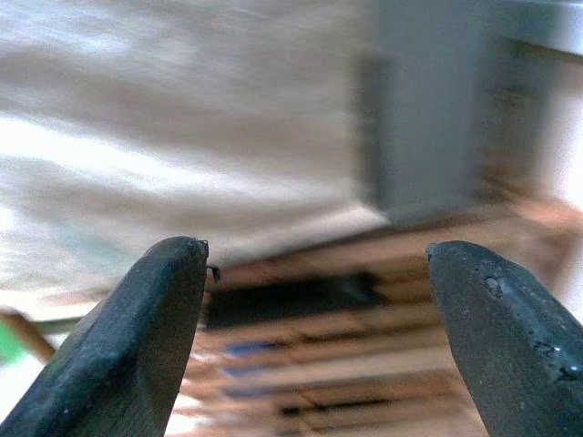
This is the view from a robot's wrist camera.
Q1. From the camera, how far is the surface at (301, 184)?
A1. 29.4 centimetres.

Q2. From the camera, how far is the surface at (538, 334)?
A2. 5.9 centimetres.

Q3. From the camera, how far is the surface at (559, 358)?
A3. 5.7 centimetres.

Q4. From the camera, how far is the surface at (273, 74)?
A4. 24.4 centimetres.

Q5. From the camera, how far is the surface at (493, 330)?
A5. 6.9 centimetres.

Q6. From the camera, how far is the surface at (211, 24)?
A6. 22.2 centimetres.

